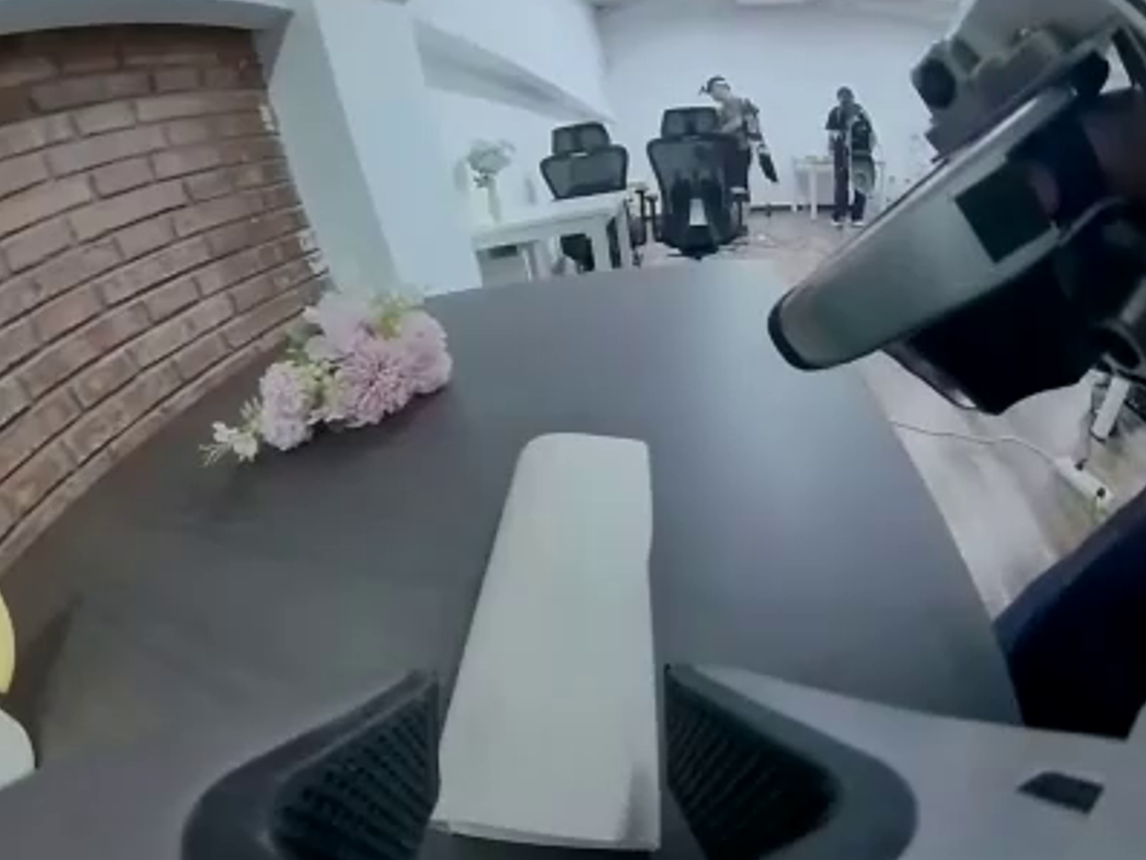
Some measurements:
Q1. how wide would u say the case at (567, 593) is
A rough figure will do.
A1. About 0.06 m

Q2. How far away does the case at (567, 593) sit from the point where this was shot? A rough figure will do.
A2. About 0.14 m

